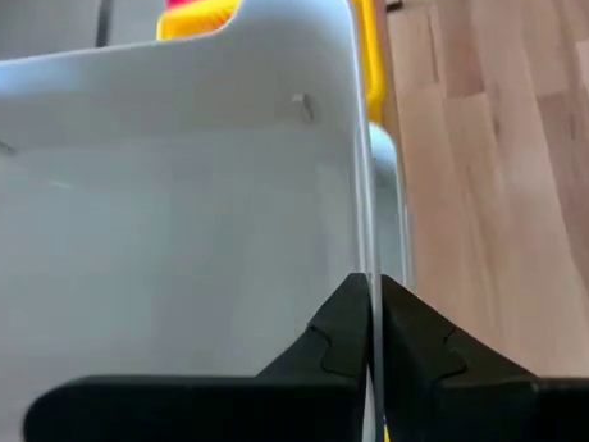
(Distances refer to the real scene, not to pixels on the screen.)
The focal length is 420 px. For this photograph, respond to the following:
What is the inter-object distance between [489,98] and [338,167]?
1.029 ft

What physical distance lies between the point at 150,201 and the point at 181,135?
33 millimetres

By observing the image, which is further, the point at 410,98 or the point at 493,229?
the point at 410,98

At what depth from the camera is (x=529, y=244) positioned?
0.354 metres

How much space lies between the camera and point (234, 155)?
18.4 cm

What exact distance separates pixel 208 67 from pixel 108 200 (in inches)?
2.99

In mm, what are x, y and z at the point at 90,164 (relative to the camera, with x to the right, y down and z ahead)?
(-94, -26, 202)

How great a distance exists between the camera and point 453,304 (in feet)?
1.215

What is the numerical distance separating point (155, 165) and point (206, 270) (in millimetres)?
55

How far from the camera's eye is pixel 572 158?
0.355 meters

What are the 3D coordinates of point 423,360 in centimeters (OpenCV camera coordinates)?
(2.0, 2.2, 6.2)

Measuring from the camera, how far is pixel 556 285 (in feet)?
1.102

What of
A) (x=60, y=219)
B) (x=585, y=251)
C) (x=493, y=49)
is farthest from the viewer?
(x=493, y=49)

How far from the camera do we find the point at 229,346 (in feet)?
0.542

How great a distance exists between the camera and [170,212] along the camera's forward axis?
185mm

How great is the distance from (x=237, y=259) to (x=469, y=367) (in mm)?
124

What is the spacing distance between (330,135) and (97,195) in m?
0.109

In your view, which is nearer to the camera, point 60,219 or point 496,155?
point 60,219

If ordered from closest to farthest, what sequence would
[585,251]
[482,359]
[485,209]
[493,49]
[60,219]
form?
[482,359], [60,219], [585,251], [485,209], [493,49]

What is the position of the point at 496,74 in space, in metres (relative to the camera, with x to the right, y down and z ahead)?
(0.208, -0.151, 0.407)

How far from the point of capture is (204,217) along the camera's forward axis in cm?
18.1

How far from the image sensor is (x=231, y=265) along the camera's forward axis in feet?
0.567
